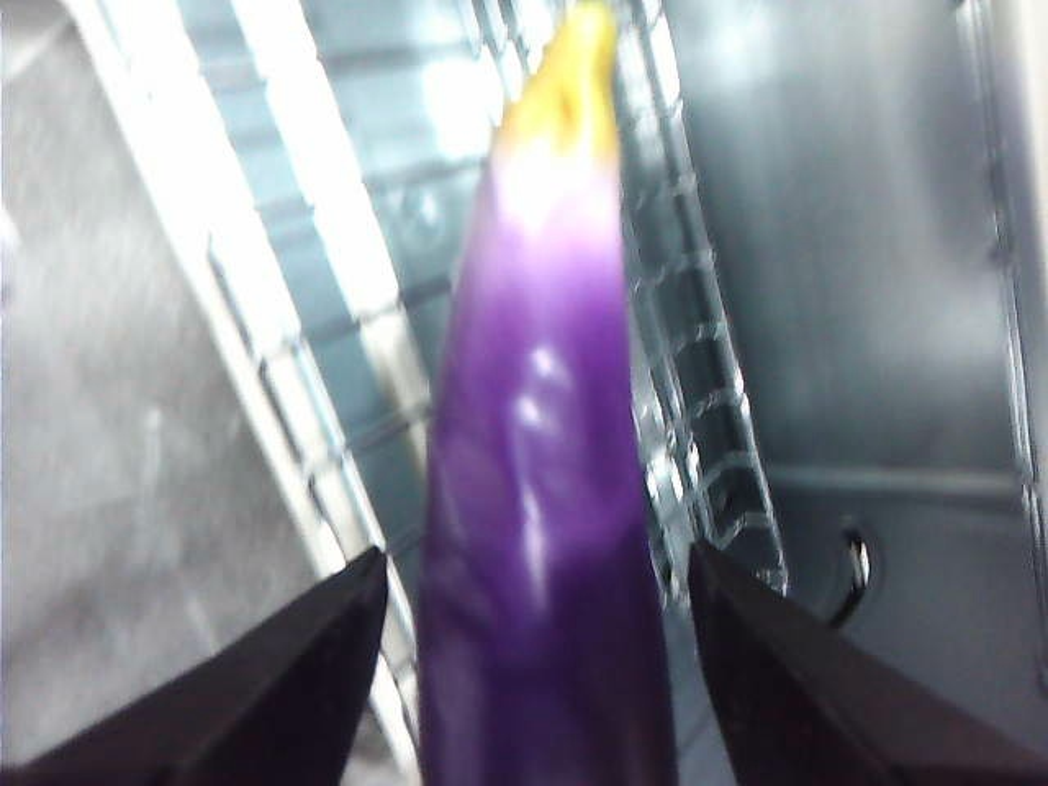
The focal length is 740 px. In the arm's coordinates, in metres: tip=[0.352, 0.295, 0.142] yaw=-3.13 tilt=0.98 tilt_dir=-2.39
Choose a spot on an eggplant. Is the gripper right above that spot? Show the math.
Eggplant: pixel (541, 490)
Spot straight below the gripper: (214, 560)
Offset right in the image ≈ -0.021 m (measured parallel to the ground, though from here the point appears right of the landing spot)
Offset up in the image ≈ 0.011 m
Image right, in the arm's axes = (cos(yaw), sin(yaw)) = (cos(-3.13), sin(-3.13)) = (-1.000, -0.012)
Image up, in the arm's axes = (-sin(yaw), cos(yaw)) = (0.012, -1.000)
Move = offset right × image right + offset up × image up = -0.021 × (-1.000, -0.012) + 0.011 × (0.012, -1.000) = (0.021, -0.011) m
Goal = tip + move = (0.352, 0.295) + (0.021, -0.011) = (0.373, 0.284) m
Distance to move = √(0.021² + (-0.011)²) = 0.024 m
Lined up (within 0.02 m)? 0.024 ≥ 0.02, so no
